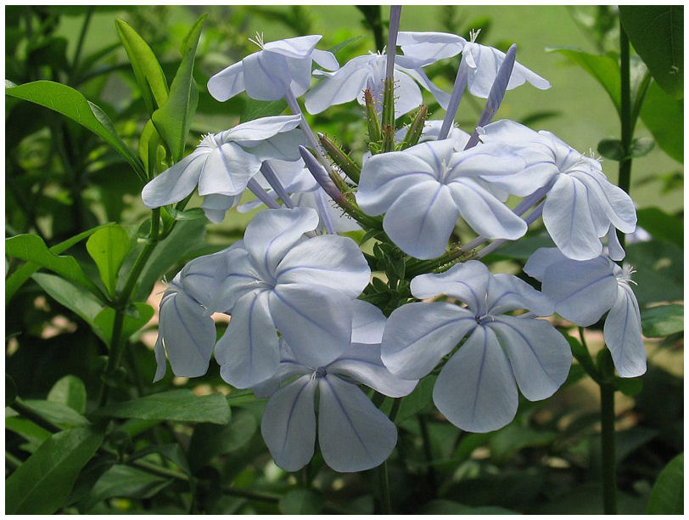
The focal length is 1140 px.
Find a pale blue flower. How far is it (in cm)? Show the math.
Location: (483, 347)
Edges: (393, 311), (564, 379)
Apparent span = √((564 - 393)² + (379 - 311)²) = 184 px
Physical span ≈ 2.9 cm
Depth = focal length × physical span / apparent span = 1140 × 2.9 / 184 = 18.0 cm
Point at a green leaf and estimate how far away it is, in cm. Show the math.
Location: (180, 98)
Edges: (173, 159), (204, 14)
Apparent span = √((204 - 173)² + (159 - 14)²) = 148 px
Physical span ≈ 2.7 cm
Depth = focal length × physical span / apparent span = 1140 × 2.7 / 148 = 20.8 cm
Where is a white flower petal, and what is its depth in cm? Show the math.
Location: (477, 385)
Edges: (474, 431), (480, 326)
Apparent span = √((480 - 474)² + (431 - 326)²) = 105 px
Physical span ≈ 1.6 cm
Depth = focal length × physical span / apparent span = 1140 × 1.6 / 105 = 17.4 cm
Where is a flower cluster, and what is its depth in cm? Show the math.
Location: (414, 227)
Edges: (183, 268), (621, 247)
Apparent span = √((621 - 183)² + (268 - 247)²) = 439 px
Physical span ≈ 7.1 cm
Depth = focal length × physical span / apparent span = 1140 × 7.1 / 439 = 18.4 cm
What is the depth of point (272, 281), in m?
0.18
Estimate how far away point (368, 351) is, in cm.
18.3
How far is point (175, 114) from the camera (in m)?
0.20
